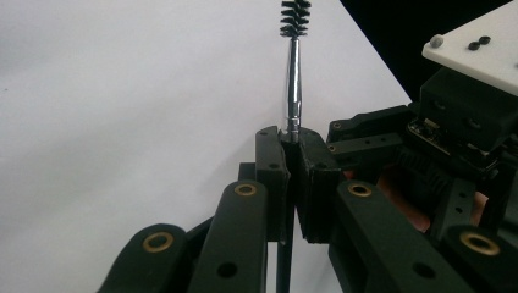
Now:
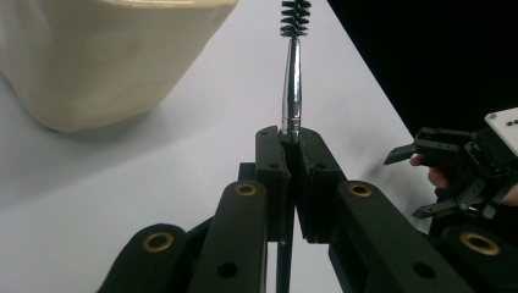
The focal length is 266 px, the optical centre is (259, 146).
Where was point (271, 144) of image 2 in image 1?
on the gripper
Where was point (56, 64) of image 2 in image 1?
out of view
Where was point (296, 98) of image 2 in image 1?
moved
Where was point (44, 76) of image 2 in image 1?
out of view
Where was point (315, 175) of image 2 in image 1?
on the gripper
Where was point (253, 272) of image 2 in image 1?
on the gripper
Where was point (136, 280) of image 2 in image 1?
on the gripper
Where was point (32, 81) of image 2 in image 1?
out of view
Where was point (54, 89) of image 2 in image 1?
out of view
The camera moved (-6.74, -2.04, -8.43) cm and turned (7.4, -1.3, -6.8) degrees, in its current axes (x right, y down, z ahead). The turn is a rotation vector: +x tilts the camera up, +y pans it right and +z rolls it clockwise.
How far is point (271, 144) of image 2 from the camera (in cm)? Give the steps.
In image 1: it moves with the camera, so can't triangulate
Depth ≈ 9.9 cm
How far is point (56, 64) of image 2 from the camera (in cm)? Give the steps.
In image 1: out of view, so can't triangulate
Depth ≈ 10.4 cm
